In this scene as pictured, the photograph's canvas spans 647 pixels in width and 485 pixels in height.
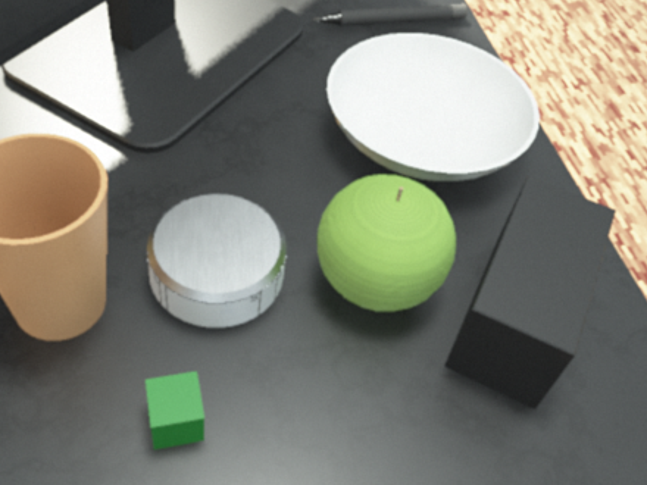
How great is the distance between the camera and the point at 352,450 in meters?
0.41

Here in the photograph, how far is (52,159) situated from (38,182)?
0.064ft

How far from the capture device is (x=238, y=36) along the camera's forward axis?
0.62 meters

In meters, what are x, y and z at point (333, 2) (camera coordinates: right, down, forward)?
(0.009, -0.227, 0.683)

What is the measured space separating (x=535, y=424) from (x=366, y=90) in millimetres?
288

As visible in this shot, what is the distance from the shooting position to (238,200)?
0.47 meters

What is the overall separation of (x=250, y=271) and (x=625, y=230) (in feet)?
4.59

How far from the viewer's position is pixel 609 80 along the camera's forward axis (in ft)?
6.52

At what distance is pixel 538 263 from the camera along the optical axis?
42.4 centimetres

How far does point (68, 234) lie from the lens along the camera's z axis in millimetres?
347

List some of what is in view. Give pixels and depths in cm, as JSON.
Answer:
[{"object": "can", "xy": [216, 260], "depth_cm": 43.3}, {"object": "cube", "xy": [175, 410], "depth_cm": 37.9}, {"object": "box", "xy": [534, 293], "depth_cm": 41.1}, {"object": "bowl", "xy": [431, 106], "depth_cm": 59.5}]

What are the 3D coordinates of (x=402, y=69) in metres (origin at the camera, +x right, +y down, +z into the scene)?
(0.065, -0.143, 0.601)

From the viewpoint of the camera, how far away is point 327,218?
0.44 meters

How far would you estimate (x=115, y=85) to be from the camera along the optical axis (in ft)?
1.83
